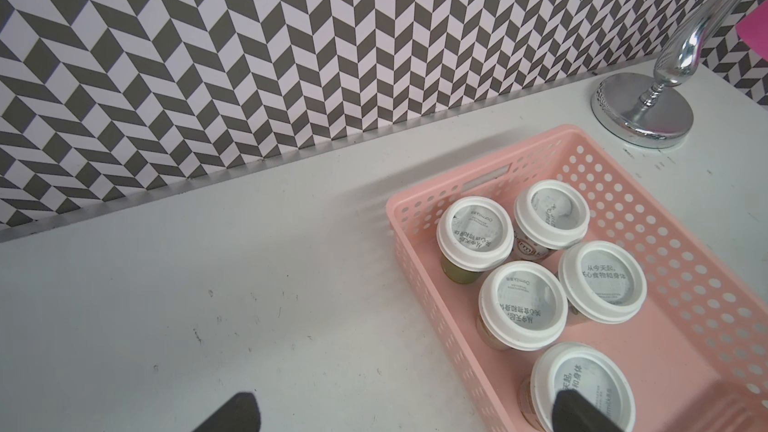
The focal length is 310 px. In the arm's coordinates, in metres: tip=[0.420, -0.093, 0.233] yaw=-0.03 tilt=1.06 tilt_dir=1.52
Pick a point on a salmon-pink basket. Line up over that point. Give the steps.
Salmon-pink basket: pixel (685, 262)
Going straight down, the gripper lands at: (379, 426)
Gap right in the image ≈ 0.299 m
Gap up in the image ≈ 0.125 m
Image right, in the arm's axes = (cos(yaw), sin(yaw)) = (cos(-0.03), sin(-0.03)) = (1.000, -0.030)
Image up, in the arm's axes = (-sin(yaw), cos(yaw)) = (0.030, 1.000)
Move = gap right × image right + gap up × image up = 0.299 × (1.000, -0.030) + 0.125 × (0.030, 1.000) = (0.303, 0.116) m
New position = tip + move = (0.420, -0.093) + (0.303, 0.116) = (0.723, 0.023) m
Distance to move = √(0.303² + 0.116²) = 0.324 m
Lined up to begin with (within 0.02 m)? 0.324 ≥ 0.02, so no
